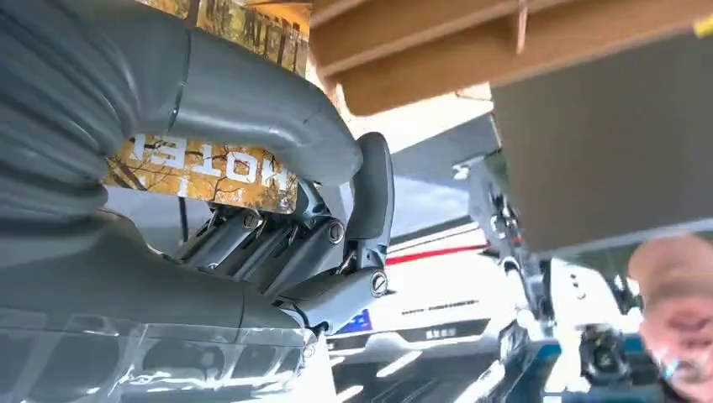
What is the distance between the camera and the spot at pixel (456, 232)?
Measured from the camera, the spot at pixel (456, 232) is 6692 mm away.
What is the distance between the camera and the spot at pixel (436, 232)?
Measured from the camera, the spot at pixel (436, 232) is 6749 mm away.
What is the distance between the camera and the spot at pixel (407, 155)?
Measured from the camera, the spot at pixel (407, 155) is 3019 mm away.
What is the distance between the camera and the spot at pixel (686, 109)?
Measured from the camera, the spot at pixel (686, 109) is 232 mm away.
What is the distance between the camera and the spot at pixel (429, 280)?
Measured from the camera, the spot at pixel (429, 280) is 7453 mm away.
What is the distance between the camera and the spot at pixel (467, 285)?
Measured from the camera, the spot at pixel (467, 285) is 7156 mm away.
